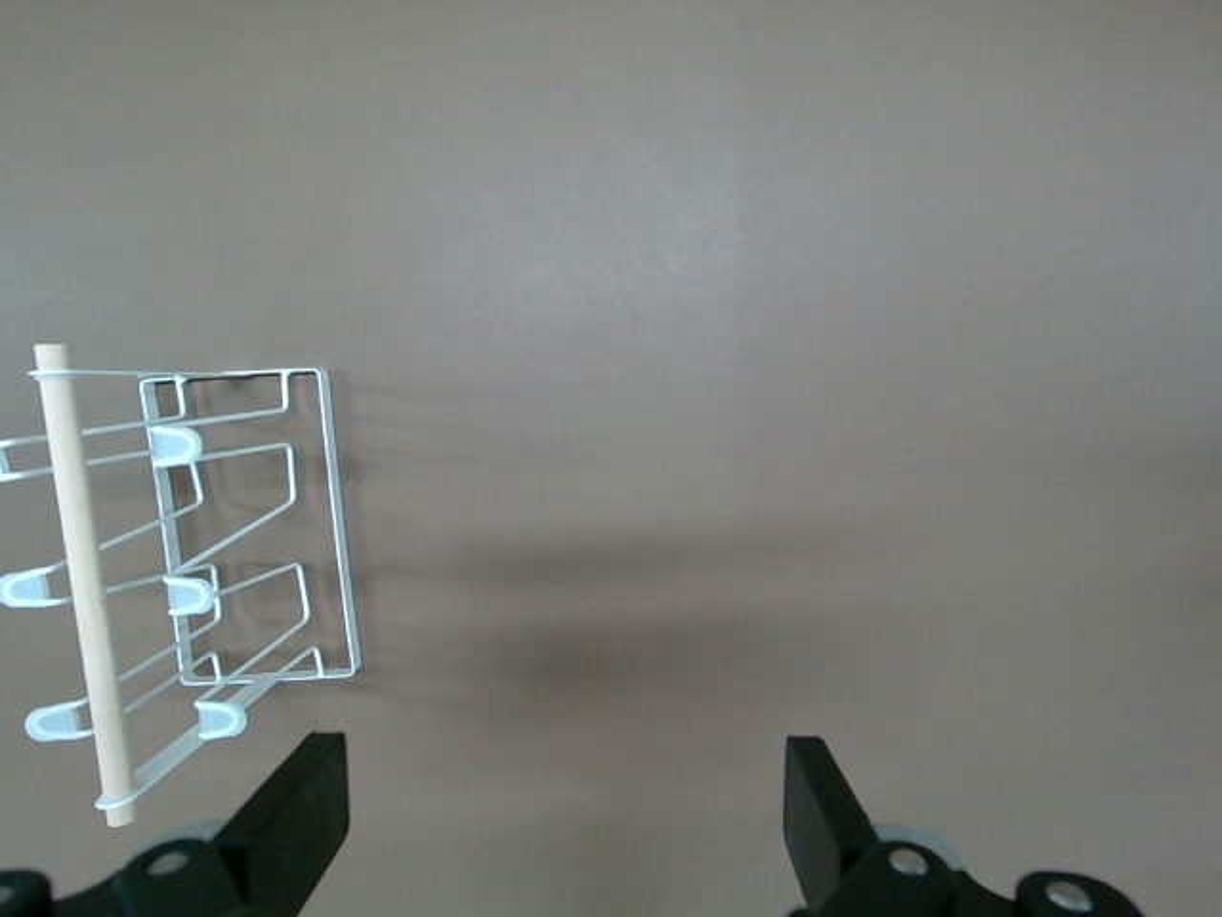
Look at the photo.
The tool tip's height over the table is 36.9 centimeters.
